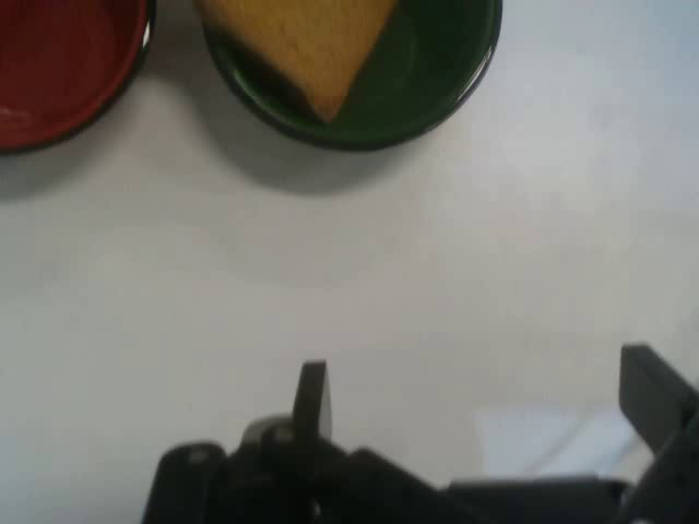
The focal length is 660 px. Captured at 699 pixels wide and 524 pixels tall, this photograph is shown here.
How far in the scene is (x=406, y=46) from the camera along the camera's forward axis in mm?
370

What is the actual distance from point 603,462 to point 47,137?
1.112 feet

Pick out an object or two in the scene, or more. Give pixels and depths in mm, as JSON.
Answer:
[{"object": "toast", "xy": [300, 37], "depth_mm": 307}, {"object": "red bowl", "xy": [55, 66], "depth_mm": 346}, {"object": "green plate", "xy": [437, 76], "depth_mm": 355}]

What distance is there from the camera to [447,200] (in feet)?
1.245

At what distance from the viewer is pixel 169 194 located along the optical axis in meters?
0.367

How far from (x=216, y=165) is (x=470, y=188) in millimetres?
145

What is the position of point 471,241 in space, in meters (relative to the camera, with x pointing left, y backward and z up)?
(-0.070, -0.379, 0.011)

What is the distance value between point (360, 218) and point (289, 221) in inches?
1.58

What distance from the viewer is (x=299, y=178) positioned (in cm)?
37.3

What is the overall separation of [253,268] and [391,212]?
0.276 feet

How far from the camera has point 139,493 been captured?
35.8cm

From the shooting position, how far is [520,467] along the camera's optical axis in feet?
1.227

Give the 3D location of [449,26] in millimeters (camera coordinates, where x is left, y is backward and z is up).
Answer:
(-53, -356, 126)

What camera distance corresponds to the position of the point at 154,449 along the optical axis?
1.181 feet

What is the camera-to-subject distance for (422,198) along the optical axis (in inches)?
14.89
